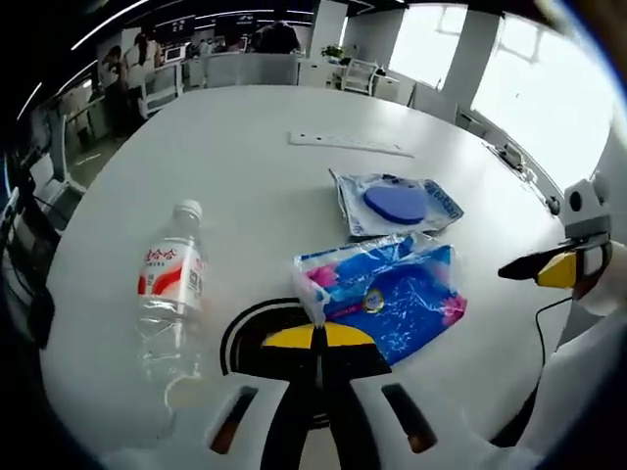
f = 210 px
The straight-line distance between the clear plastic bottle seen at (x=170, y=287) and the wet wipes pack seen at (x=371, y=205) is 0.25 m.
